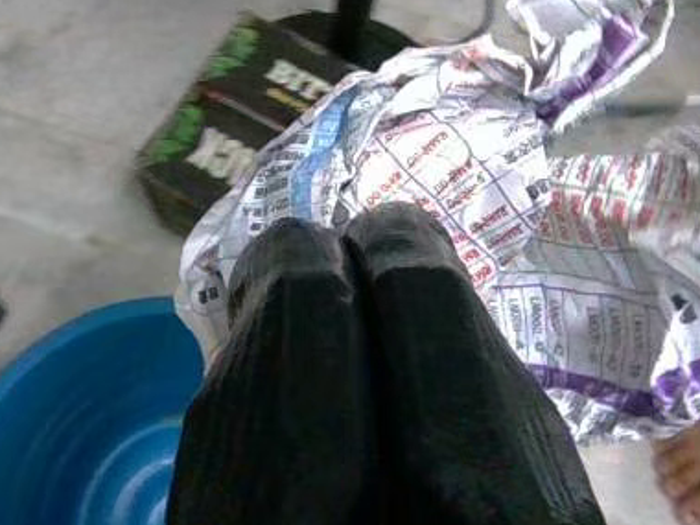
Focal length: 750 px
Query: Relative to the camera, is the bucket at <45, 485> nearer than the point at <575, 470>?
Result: no
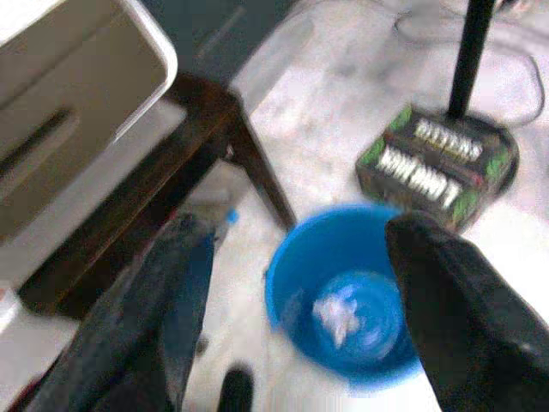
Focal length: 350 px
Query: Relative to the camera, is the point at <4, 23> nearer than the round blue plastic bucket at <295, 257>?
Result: yes
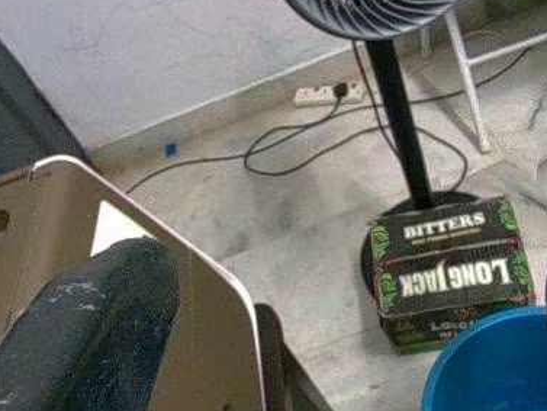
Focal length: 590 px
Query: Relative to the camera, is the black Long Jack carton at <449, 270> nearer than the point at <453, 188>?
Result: yes
